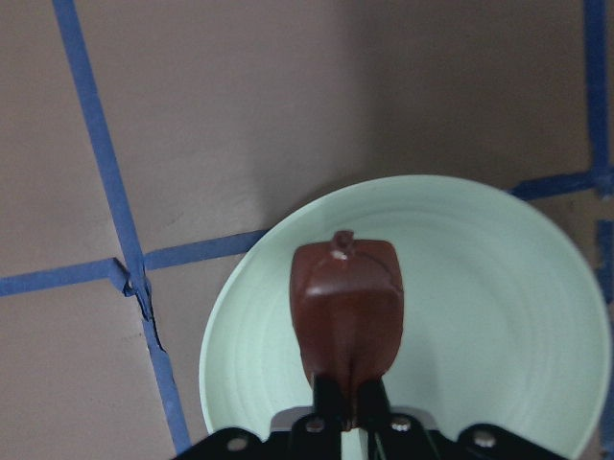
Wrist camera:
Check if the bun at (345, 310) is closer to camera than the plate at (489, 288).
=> Yes.
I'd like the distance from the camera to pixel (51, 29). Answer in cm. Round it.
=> 23
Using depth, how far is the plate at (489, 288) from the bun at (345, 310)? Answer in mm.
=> 134
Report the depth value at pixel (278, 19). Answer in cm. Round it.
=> 23
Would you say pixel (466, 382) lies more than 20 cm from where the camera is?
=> Yes.
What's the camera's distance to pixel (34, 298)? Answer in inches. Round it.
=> 10
